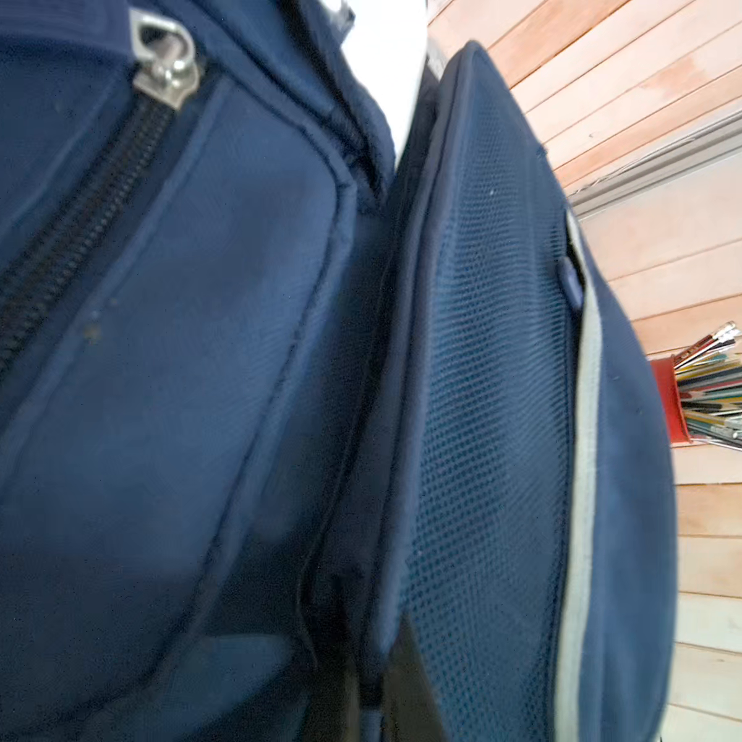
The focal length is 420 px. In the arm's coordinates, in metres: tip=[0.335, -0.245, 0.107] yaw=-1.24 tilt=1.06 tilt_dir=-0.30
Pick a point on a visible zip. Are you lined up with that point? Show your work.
Visible zip: pixel (12, 307)
Spot straight below the gripper: (365, 622)
Error right in the image ~ -0.072 m
Error up in the image ~ 0.047 m
Image right, in the arm's axes = (cos(yaw), sin(yaw)) = (cos(-1.24), sin(-1.24)) = (0.325, -0.946)
Image up, in the arm's axes = (-sin(yaw), cos(yaw)) = (0.946, 0.325)
Move = error right * image right + error up * image up = -0.072 * (0.325, -0.946) + 0.047 * (0.946, 0.325) = (0.021, 0.083) m
New position = tip + move = (0.335, -0.245) + (0.021, 0.083) = (0.356, -0.162) m
Distance to move = sqrt(0.021**2 + 0.083**2) = 0.086 m
Lined up (within 0.02 m)? 0.086 >= 0.02, so no
